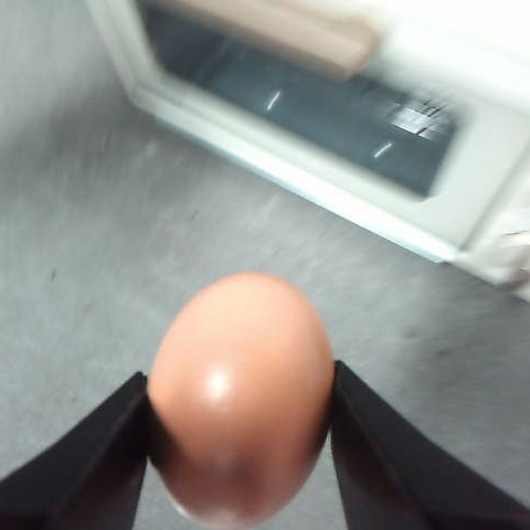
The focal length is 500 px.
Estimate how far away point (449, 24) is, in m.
0.202
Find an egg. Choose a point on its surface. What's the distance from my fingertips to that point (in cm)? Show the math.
Where the fingertips would meet: at (240, 382), depth ~ 12.3 cm
Egg: at (241, 378), depth ~ 9.8 cm
Ahead = object depth - fingertip depth = 9.8 - 12.3 = -2.5 cm
Right of the fingertips ~ 0.0 cm
Down from the fingertips ~ -0.7 cm
Total distance = sqrt(ahead**2 + right**2 + down**2) = sqrt((-2.5)**2 + 0.0**2 + (-0.7)**2) = 2.6 cm
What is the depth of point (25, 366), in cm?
37.9
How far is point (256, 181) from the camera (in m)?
0.423
